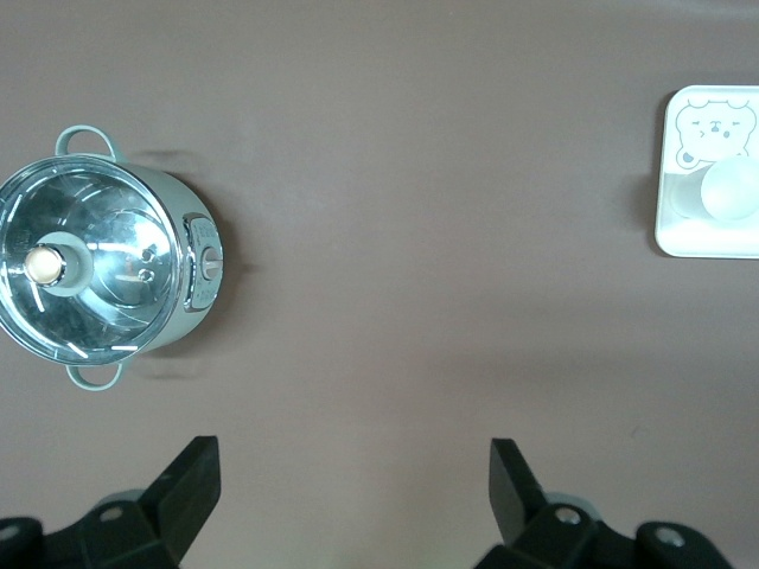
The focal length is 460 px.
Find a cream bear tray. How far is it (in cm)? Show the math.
Location: (707, 212)
Opposite edges: (707, 87), (707, 256)
Apparent span = 256 - 87 = 169 px
True span ≈ 22.0 cm
Depth = focal length × true span / apparent span = 460 × 22.0 / 169 = 59.9 cm
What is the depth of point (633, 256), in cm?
62.4
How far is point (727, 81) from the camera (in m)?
0.60
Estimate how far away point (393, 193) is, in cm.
63.0
